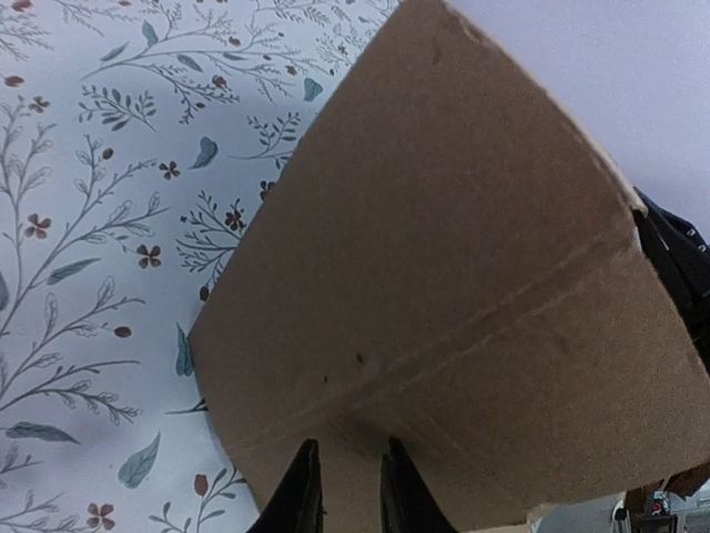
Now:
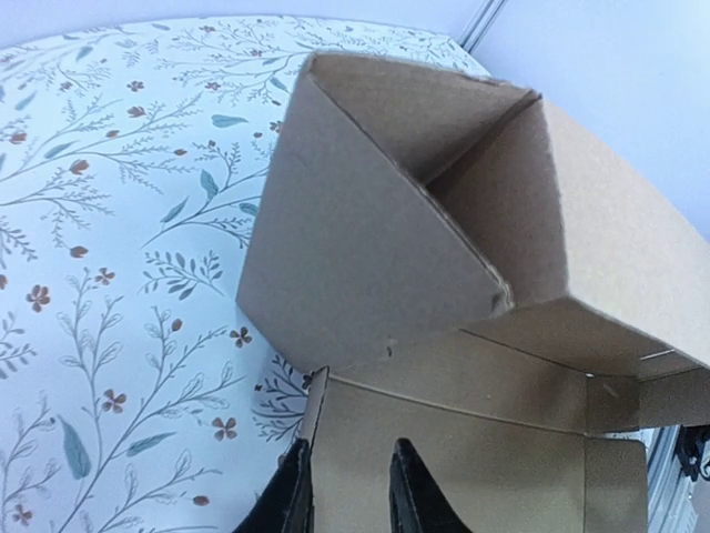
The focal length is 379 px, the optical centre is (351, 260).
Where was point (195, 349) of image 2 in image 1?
[125, 177]
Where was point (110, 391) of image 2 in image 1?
[35, 215]
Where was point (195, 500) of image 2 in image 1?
[118, 330]
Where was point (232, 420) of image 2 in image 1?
[157, 247]
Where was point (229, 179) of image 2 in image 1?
[169, 32]
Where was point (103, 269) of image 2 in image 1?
[39, 98]
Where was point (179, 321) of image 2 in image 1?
[111, 150]
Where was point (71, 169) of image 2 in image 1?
[13, 6]
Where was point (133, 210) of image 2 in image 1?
[74, 47]
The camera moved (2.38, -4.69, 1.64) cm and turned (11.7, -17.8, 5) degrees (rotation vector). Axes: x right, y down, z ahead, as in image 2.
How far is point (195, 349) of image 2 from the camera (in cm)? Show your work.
In image 1: (125, 177)
Lens distortion: too large to triangulate
Estimated depth: about 19.8 cm
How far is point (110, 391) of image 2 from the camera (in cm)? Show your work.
In image 1: (35, 215)
Lens distortion: too large to triangulate
Estimated depth: about 16.6 cm
